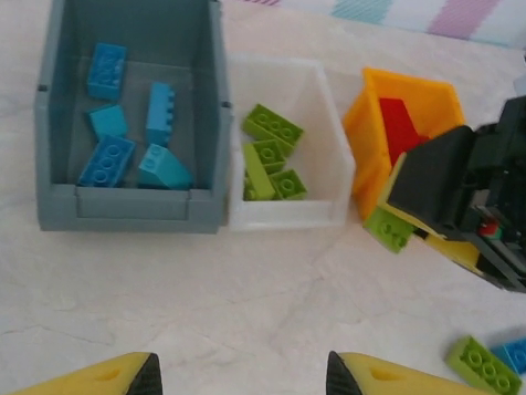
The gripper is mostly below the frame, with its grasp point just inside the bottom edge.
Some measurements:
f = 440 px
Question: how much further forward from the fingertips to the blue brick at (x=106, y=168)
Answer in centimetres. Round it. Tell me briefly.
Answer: Roughly 32 cm ahead of the tips.

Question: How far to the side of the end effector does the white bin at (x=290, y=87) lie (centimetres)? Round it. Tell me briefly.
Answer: About 6 cm right, I think.

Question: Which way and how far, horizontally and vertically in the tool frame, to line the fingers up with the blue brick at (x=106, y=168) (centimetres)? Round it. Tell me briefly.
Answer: Move 13 cm left and 7 cm down.

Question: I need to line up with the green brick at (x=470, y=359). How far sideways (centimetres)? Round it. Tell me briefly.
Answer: Approximately 22 cm right.

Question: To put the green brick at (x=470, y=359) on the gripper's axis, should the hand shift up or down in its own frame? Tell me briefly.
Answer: You'd move down.

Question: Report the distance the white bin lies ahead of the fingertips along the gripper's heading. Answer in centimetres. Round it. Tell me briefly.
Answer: 44 cm or so.

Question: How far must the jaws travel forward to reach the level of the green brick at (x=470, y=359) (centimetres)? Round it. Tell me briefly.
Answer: Looks like 24 cm.

